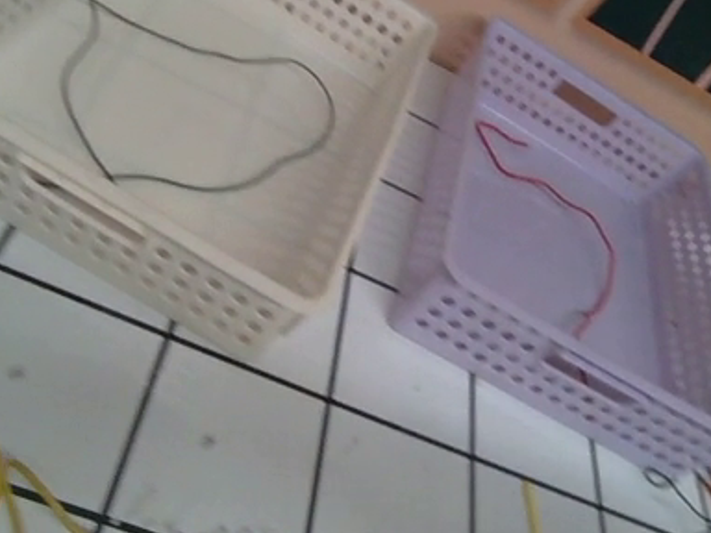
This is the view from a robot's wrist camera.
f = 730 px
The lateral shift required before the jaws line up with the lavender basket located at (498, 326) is 9 centimeters right.
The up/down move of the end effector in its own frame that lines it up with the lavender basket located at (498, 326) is 20 centimeters down.
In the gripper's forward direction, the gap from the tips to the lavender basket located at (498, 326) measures 29 centimeters.
